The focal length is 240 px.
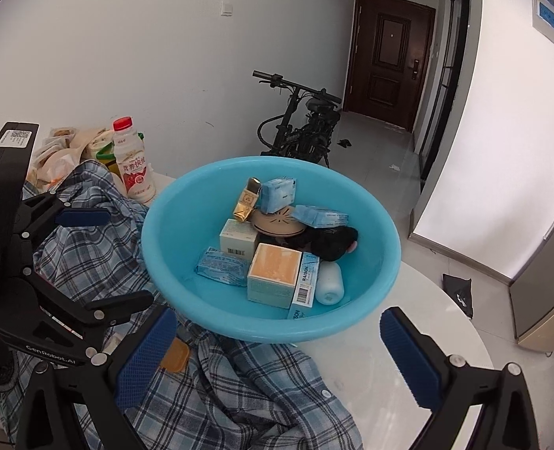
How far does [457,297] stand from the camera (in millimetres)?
1072

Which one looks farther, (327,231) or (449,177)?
(449,177)

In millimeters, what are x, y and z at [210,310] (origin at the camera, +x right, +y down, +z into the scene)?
(-52, 66, 176)

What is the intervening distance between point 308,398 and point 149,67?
3.696ft

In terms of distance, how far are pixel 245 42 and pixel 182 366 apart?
156.3 centimetres

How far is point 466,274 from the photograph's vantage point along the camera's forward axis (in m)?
1.253

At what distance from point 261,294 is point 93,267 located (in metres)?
0.289

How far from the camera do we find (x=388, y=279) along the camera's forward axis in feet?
0.705

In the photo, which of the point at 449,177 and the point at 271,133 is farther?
the point at 271,133

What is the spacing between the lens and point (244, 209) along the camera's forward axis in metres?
0.309

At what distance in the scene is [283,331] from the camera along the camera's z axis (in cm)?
16.9

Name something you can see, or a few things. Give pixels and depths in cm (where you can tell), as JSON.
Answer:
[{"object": "bare white tabletop", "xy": [371, 366], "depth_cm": 25.8}, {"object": "light blue basin", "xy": [364, 225], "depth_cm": 32.2}, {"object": "black bicycle", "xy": [301, 127]}, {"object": "red-capped milk drink bottle", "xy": [133, 162], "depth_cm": 41.6}, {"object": "blue plaid shirt", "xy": [218, 407], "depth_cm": 19.3}, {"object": "orange flat bar", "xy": [177, 359], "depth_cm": 23.6}]

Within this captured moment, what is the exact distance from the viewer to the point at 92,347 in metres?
0.095

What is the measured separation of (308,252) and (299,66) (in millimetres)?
2105

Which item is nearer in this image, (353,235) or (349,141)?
(353,235)

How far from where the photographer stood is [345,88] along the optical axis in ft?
11.172

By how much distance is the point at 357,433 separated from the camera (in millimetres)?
180

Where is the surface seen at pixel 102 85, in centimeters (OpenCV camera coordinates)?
(-61.9, -51.0, 59.4)
